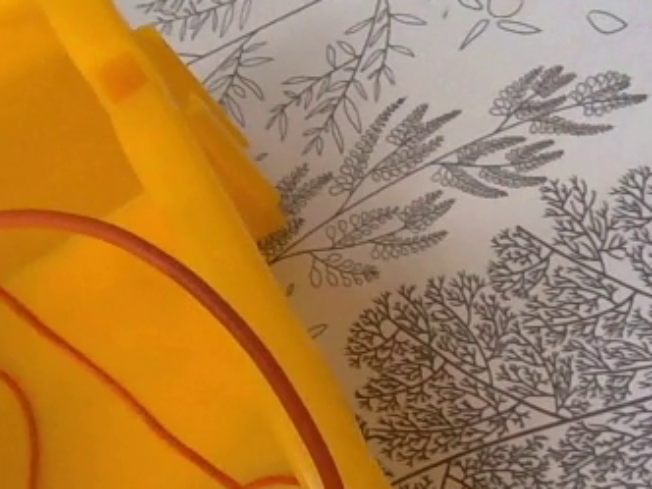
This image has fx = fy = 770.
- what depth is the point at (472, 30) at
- 19cm.
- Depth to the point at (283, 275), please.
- 19cm.
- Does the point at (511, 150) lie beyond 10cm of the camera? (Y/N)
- Y.
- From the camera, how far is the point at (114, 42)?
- 12cm.
